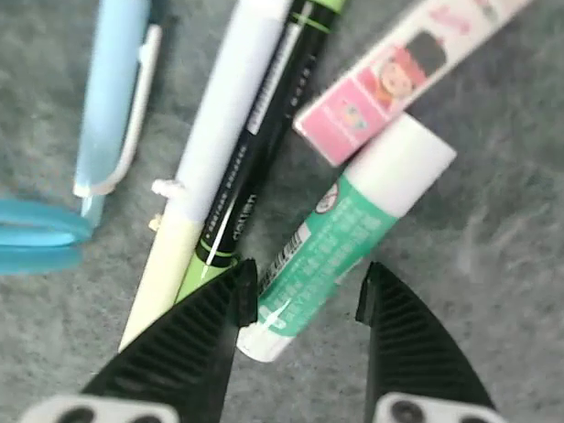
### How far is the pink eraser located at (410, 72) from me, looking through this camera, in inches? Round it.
It's about 4 in away.

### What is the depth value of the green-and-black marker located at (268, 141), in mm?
Maybe 109 mm.

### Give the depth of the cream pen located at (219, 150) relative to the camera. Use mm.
About 110 mm from the camera.

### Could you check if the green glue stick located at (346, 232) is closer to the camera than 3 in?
no

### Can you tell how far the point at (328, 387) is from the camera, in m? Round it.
The depth is 0.15 m.

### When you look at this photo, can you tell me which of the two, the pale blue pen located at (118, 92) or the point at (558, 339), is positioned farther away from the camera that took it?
The point at (558, 339) is the farther one.

